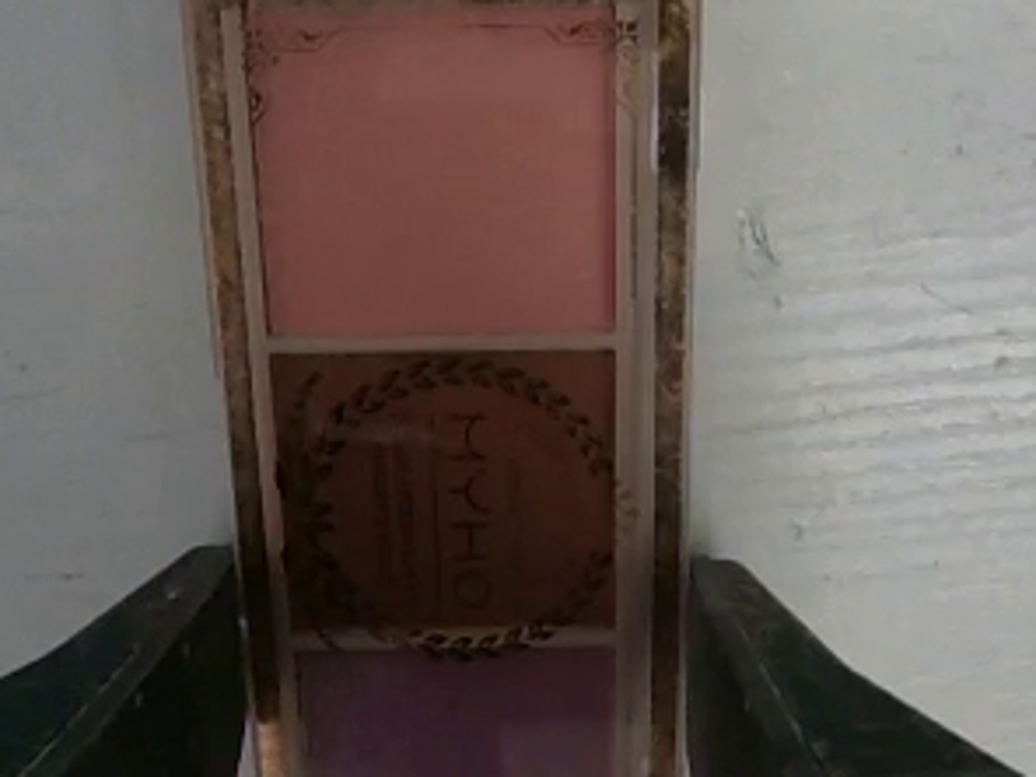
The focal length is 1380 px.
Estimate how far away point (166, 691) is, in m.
0.10
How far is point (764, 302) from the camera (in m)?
0.14
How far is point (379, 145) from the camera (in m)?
0.13
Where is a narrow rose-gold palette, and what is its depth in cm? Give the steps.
Position in the image: (446, 148)
Endpoints: (231, 453), (683, 443)
Apparent size = sqrt((683 - 231)^2 + (453 - 443)^2) = 452 px
Physical size ≈ 4.5 cm
Distance = focal length * physical size / apparent size = 1380 * 4.5 / 452 = 13.7 cm
